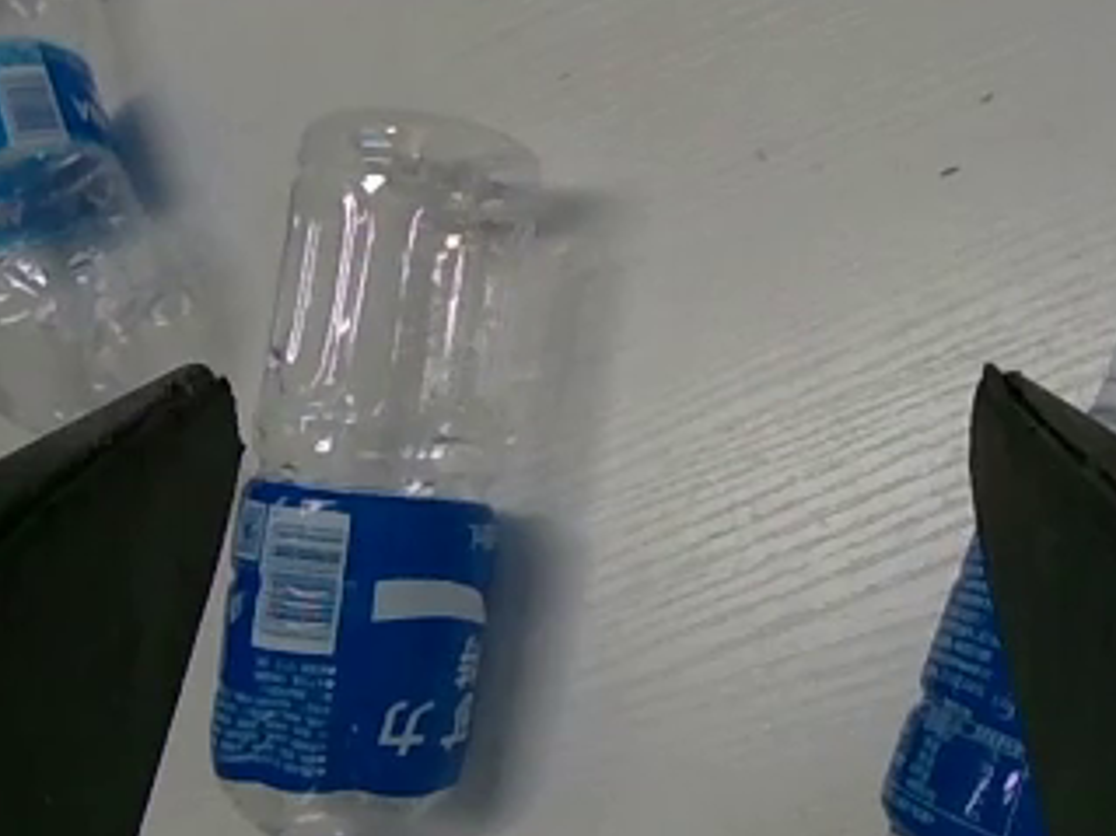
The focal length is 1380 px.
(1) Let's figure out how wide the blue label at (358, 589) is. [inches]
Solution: About 2.4in.
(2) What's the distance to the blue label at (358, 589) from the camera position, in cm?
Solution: About 32.0cm.
